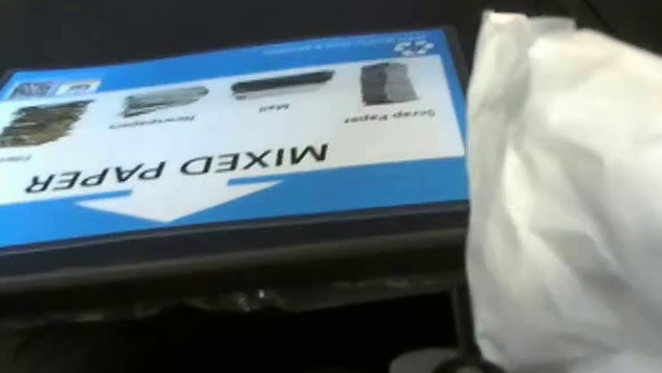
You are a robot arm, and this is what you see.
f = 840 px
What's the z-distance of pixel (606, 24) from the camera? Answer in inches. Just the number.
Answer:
20.0
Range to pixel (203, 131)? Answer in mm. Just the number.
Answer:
445
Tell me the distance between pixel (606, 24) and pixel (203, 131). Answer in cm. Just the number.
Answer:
25.1
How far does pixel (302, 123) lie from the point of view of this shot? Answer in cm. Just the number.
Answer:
43.7
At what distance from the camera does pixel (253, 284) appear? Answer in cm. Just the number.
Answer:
34.6
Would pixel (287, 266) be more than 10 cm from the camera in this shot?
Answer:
yes
